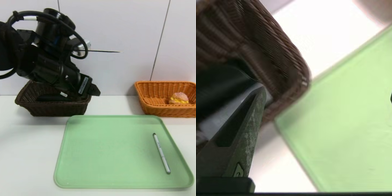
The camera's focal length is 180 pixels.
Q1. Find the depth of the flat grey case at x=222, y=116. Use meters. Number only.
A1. 0.313

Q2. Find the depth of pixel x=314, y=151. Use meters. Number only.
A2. 0.302

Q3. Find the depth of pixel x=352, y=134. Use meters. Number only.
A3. 0.296

